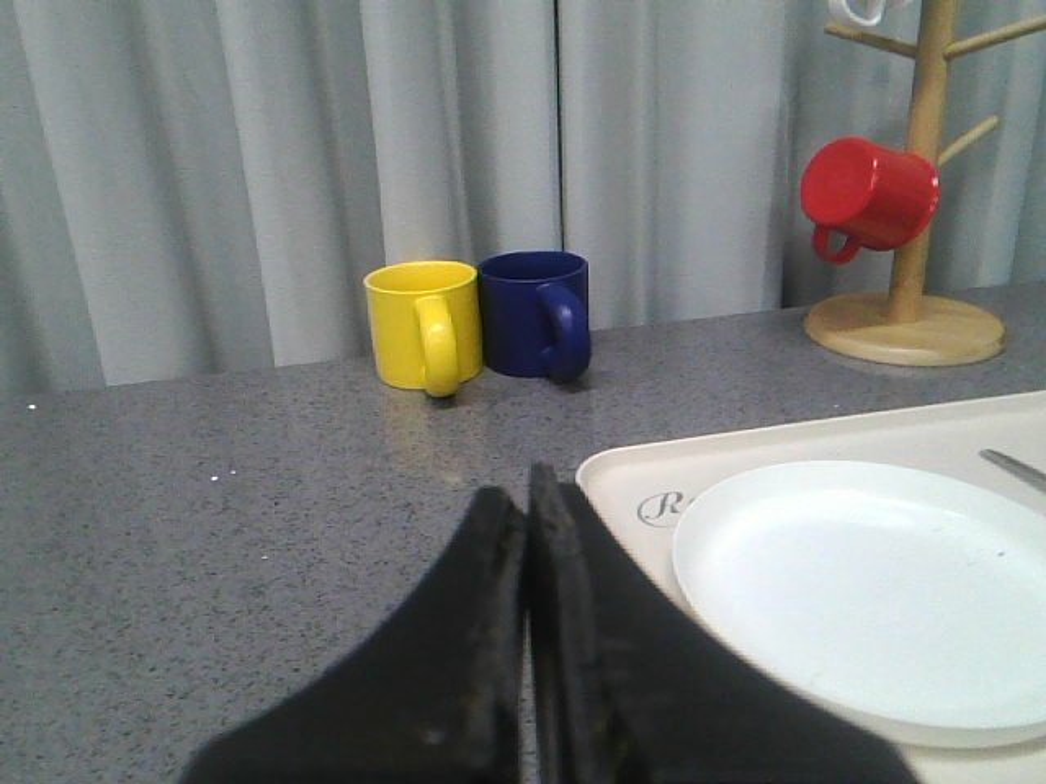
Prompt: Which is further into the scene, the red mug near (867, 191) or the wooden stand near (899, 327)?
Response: wooden stand

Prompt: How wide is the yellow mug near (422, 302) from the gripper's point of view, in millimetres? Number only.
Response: 86

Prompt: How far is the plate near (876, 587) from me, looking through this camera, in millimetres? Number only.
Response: 377

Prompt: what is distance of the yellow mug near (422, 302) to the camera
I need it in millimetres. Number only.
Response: 587

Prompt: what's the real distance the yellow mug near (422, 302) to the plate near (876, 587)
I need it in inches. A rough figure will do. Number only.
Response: 14

